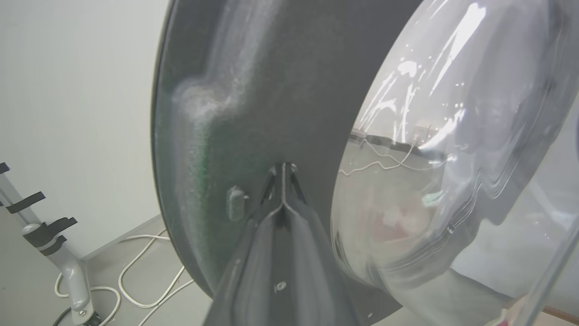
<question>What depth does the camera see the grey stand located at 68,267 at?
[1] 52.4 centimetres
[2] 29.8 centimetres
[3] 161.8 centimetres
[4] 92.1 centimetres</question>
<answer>1</answer>
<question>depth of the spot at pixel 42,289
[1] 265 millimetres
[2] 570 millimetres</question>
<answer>2</answer>
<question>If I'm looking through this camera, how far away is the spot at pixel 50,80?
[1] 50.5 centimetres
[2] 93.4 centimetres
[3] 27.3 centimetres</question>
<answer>1</answer>
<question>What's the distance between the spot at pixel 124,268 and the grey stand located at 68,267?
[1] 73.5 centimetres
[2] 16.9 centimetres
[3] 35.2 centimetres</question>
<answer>2</answer>
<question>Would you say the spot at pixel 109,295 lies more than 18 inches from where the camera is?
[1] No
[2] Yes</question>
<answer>2</answer>
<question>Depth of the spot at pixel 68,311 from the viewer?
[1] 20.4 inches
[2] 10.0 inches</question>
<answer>1</answer>
